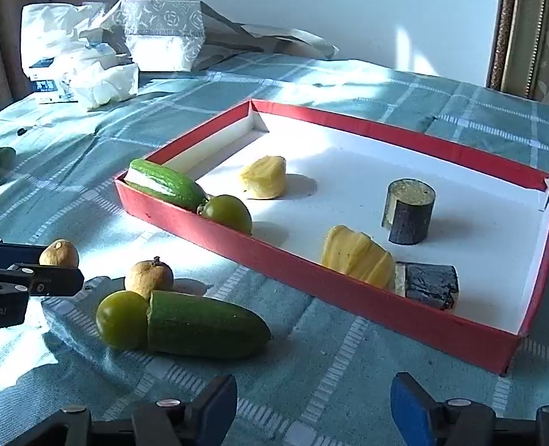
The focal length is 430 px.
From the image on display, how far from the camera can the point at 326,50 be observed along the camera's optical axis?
676 millimetres

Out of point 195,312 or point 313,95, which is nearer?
point 195,312

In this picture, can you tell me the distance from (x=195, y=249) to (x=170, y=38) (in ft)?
1.566

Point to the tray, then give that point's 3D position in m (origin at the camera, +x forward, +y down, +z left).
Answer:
[319,269], at (0.241, 0.026, -0.025)

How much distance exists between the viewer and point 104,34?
0.667m

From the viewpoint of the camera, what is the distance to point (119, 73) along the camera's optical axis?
56.3 centimetres

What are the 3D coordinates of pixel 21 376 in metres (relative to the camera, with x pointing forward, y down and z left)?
(0.222, 0.088, 0.159)

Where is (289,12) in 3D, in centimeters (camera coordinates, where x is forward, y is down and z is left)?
(84.4, -44.9, -2.3)

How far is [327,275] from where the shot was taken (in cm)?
23.9

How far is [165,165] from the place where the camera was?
14.93 inches

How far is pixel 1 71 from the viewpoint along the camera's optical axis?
984mm

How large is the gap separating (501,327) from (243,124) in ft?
1.065

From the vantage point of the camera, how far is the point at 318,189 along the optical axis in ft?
1.173

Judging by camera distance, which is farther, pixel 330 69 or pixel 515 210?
pixel 330 69

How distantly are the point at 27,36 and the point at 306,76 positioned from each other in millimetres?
488

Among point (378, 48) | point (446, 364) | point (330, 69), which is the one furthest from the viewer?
point (378, 48)

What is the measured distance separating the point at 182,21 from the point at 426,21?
0.438 meters

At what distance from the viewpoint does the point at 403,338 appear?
0.766ft
